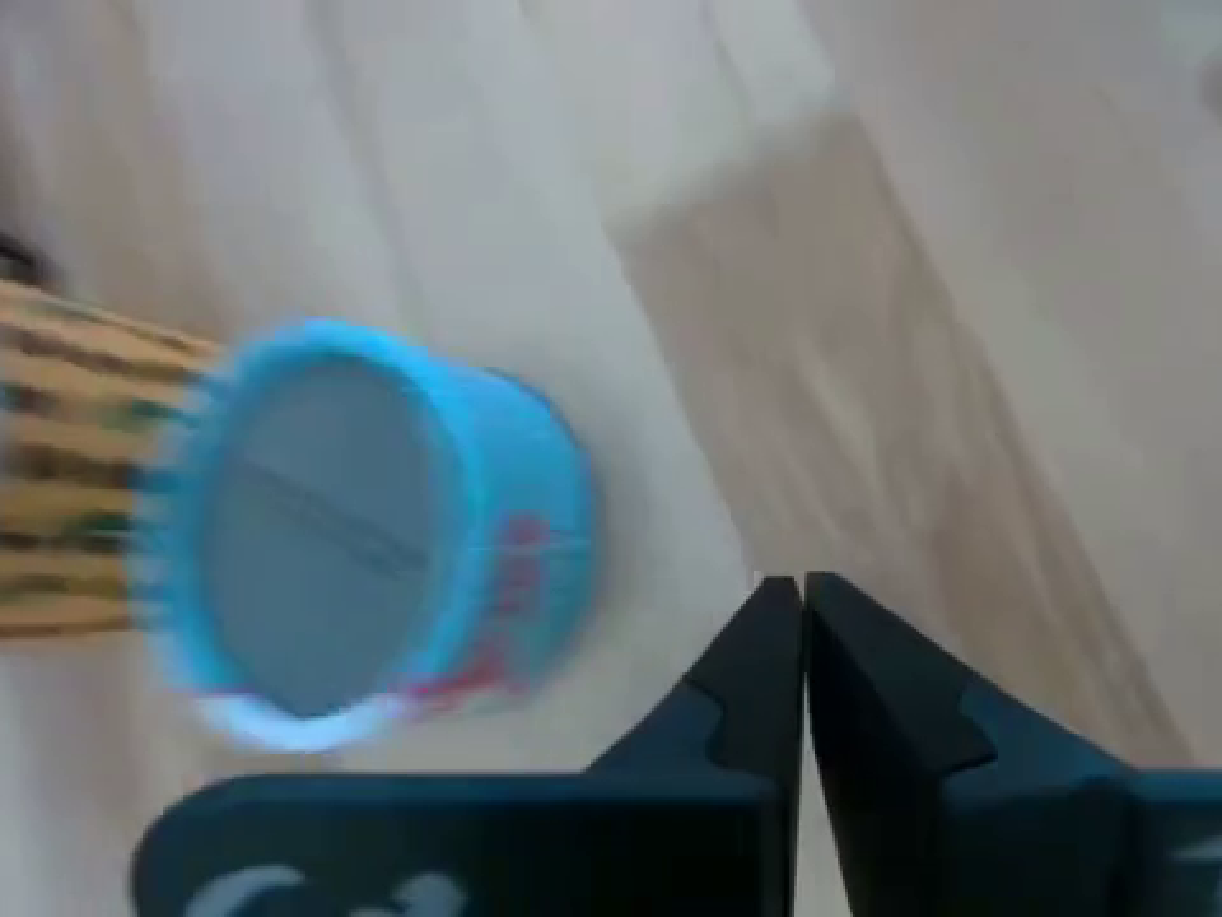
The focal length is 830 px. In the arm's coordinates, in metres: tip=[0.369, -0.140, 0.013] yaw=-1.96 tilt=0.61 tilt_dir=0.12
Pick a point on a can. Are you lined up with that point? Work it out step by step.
Can: pixel (42, 383)
Where the gripper would land, going straight down: (829, 611)
Error right in the image ≈ -0.108 m
Error up in the image ≈ 0.034 m
Image right, in the arm's axes = (cos(yaw), sin(yaw)) = (cos(-1.96), sin(-1.96)) = (-0.379, -0.925)
Image up, in the arm's axes = (-sin(yaw), cos(yaw)) = (0.925, -0.379)
Move = error right · image right + error up · image up = -0.108 · (-0.379, -0.925) + 0.034 · (0.925, -0.379) = (0.072, 0.087) m
New position = tip + move = (0.369, -0.140) + (0.072, 0.087) = (0.441, -0.053) m
Distance to move = √(0.072² + 0.087²) = 0.113 m
Lined up (within 0.02 m)? 0.113 ≥ 0.02, so no
